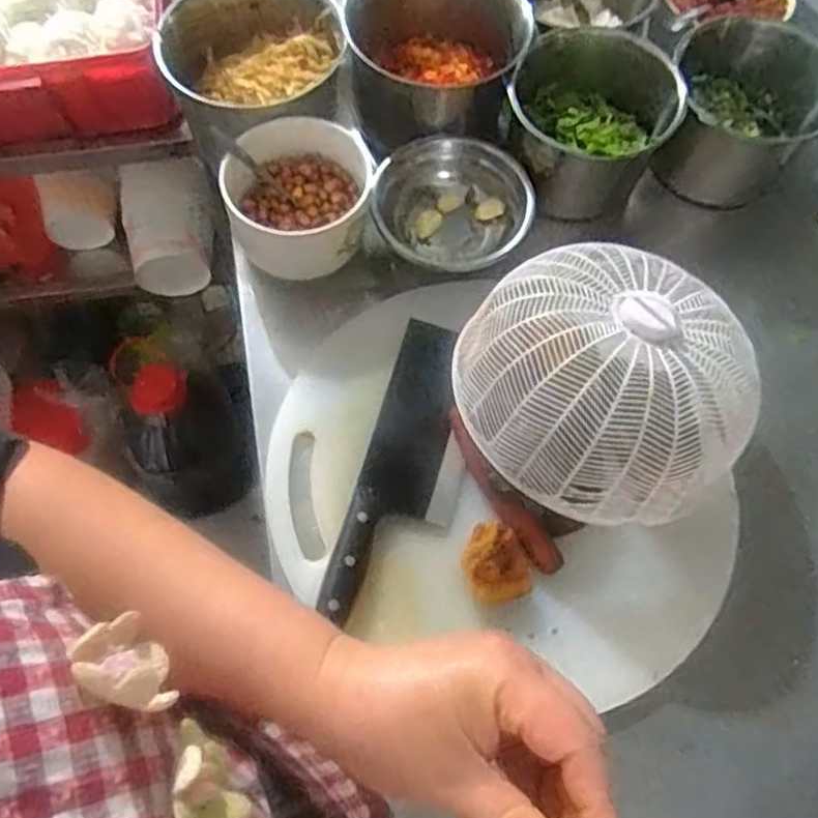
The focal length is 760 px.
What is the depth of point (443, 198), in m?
0.713
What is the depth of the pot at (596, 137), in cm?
74.4
